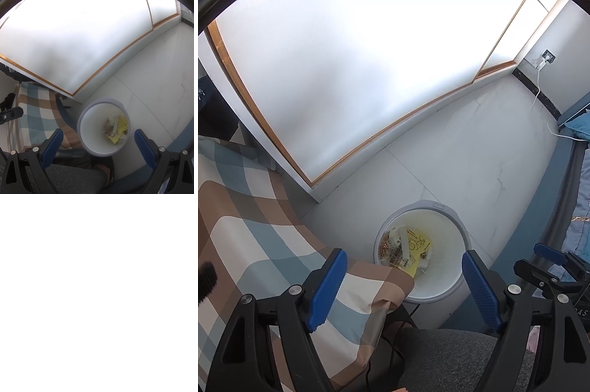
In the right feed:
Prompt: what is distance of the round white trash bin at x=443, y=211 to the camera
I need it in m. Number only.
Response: 0.367

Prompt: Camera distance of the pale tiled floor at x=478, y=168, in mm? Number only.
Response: 669

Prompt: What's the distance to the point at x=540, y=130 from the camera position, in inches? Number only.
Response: 32.5

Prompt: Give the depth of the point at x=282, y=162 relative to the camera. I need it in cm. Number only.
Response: 29.7

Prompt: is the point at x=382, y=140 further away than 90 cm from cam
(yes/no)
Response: No

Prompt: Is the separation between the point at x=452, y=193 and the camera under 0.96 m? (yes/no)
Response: Yes

